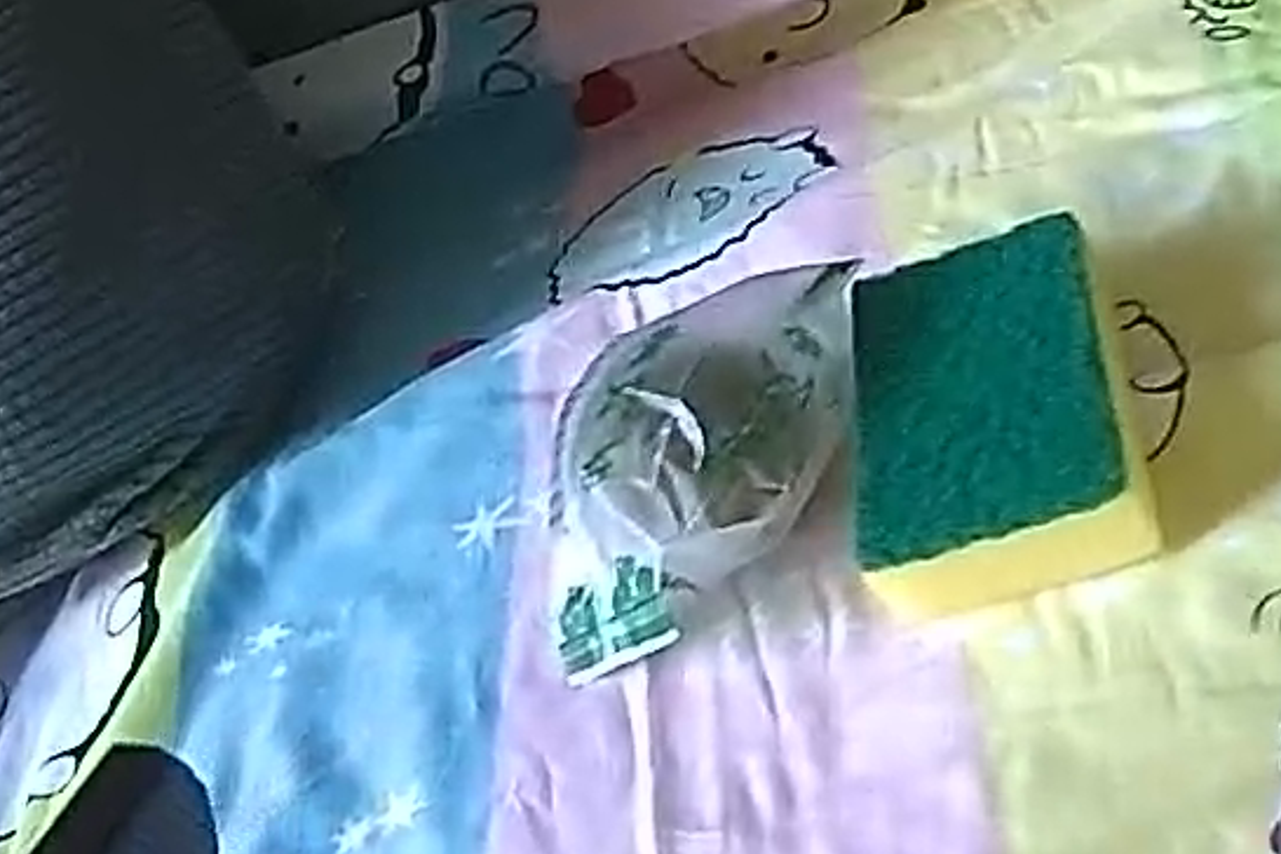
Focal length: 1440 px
Is a finger opening of 2.6 centimeters wide enough for the sponge at (1002, 477)? Reply YES or NO. NO
Say right or left: which way should the sponge at (1002, 477) move to be centred horizontally in this photo? left
